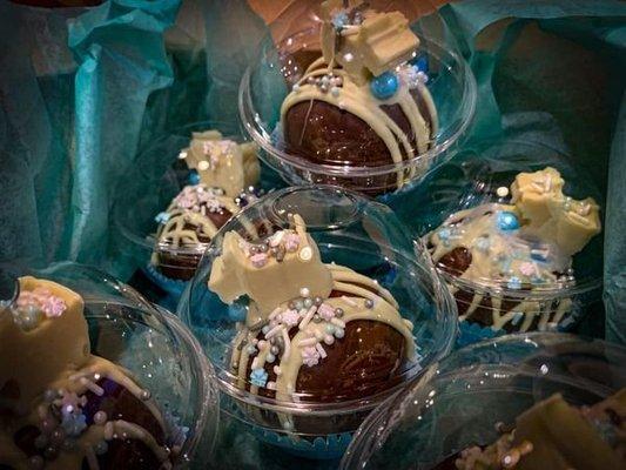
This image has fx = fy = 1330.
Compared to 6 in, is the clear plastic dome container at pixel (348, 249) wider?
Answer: no
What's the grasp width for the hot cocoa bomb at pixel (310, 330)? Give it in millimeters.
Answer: 68 mm
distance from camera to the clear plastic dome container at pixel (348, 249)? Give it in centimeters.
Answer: 46.0 cm
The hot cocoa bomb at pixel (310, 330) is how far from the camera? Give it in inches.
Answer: 16.4 in
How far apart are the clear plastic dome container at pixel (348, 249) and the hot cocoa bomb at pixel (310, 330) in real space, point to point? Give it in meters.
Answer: 0.053 m
